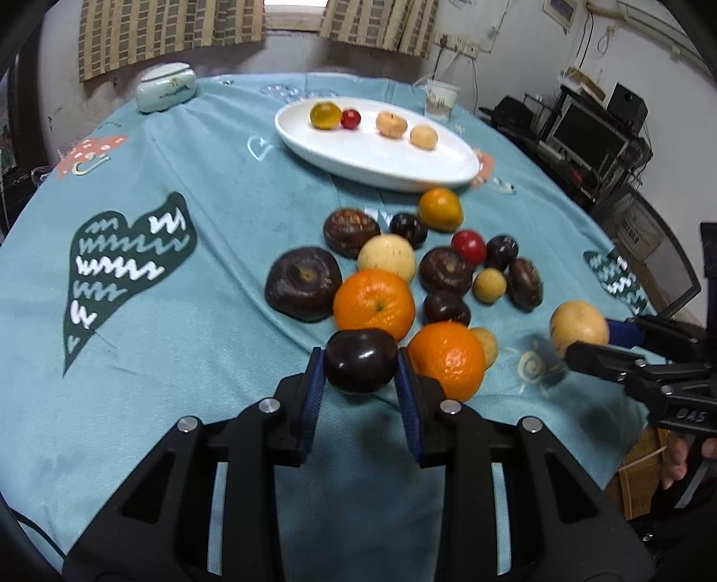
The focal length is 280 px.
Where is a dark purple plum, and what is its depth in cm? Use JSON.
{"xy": [361, 361], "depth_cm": 10.6}
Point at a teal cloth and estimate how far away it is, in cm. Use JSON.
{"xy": [202, 269], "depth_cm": 16.5}
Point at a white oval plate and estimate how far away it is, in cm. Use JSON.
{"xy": [381, 157], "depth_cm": 29.9}
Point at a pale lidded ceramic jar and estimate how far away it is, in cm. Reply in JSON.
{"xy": [167, 87], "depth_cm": 31.8}
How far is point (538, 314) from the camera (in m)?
0.20
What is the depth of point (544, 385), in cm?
15.4
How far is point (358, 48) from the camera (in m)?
0.84
